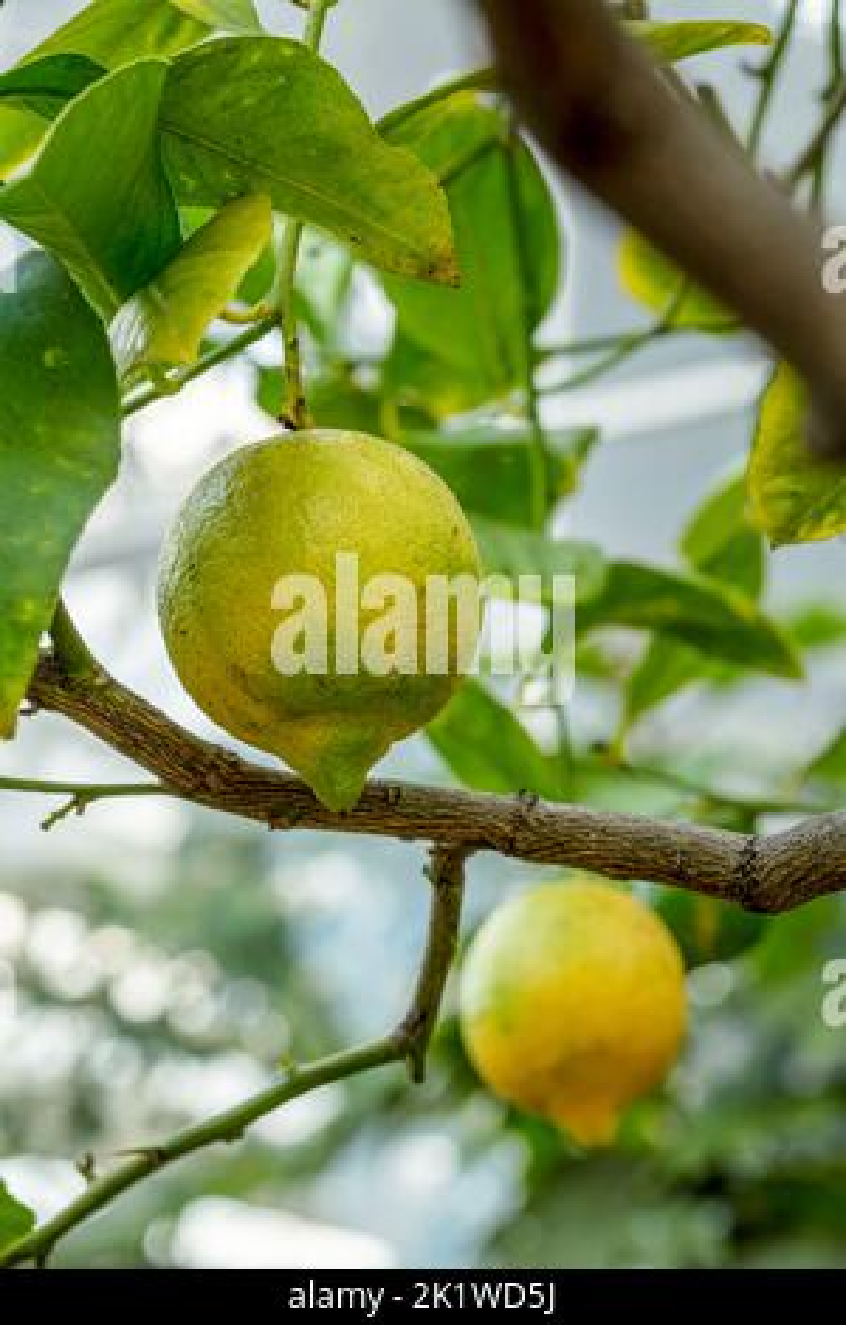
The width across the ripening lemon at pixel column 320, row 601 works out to 7.7 centimetres.
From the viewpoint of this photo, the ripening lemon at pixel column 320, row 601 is 62.6 centimetres away.
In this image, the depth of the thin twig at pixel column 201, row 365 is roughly 68.7 centimetres.
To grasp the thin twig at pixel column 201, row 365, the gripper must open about 0.3 centimetres.
